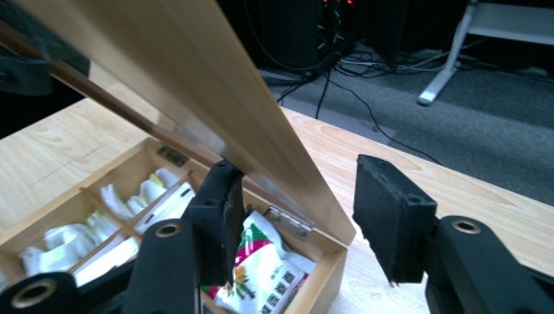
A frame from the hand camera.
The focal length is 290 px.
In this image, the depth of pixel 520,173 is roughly 1136 millimeters.
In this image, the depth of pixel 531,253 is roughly 255 millimeters.
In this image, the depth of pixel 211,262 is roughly 74 millimeters.
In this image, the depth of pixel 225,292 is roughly 192 millimeters.
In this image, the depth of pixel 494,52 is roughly 1679 millimeters.
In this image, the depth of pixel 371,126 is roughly 1412 millimeters.
